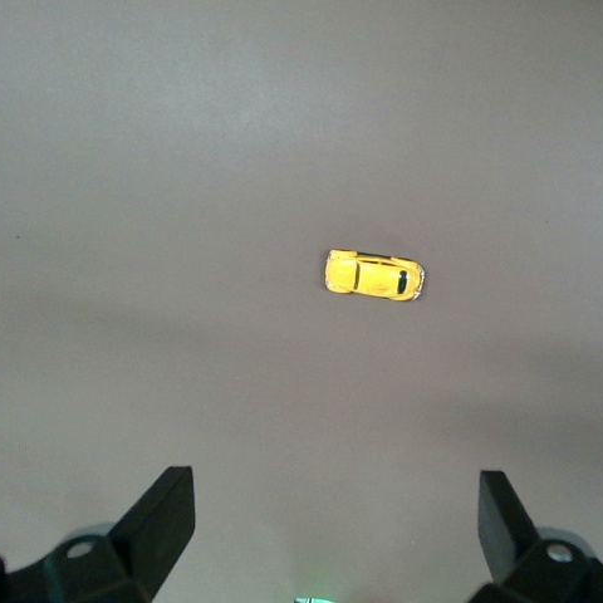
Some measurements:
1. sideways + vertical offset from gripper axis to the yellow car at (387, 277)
right by 3.0 cm / up by 4.6 cm
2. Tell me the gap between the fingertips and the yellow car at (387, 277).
37.1 cm
